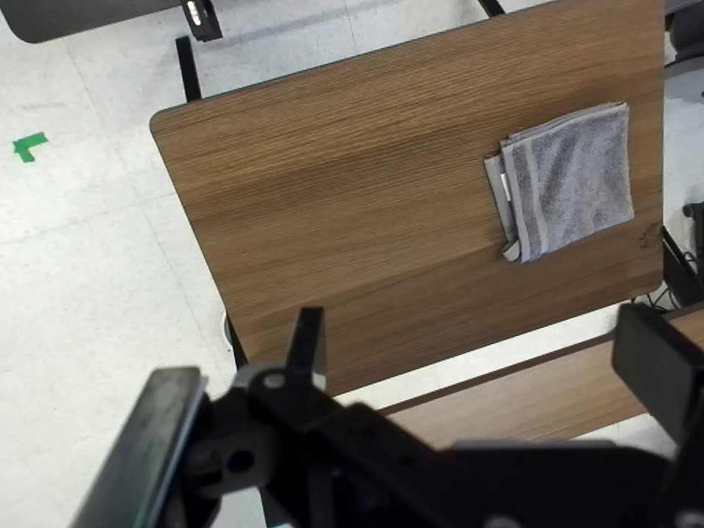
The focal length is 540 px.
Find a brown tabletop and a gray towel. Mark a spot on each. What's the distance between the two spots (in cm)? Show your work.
Brown tabletop: at (345, 197), depth ≈ 69.4 cm
Gray towel: at (576, 183), depth ≈ 76.0 cm
Offset across the image ≈ 32.4 cm
Depth offset = 76.0 - 69.4 = 6.6 cm
Total distance = √(offset across the image² + depth offset²) = √(32.4² + 6.6²) = 33.1 cm
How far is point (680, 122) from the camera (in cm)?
163.7
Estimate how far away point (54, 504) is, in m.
1.635
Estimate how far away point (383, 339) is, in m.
0.802
